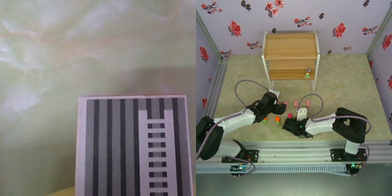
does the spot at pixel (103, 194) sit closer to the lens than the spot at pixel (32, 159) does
yes

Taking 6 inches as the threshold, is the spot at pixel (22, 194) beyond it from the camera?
no

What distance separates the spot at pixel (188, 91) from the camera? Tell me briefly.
The distance between the lens and the spot at pixel (188, 91) is 4.1 inches.

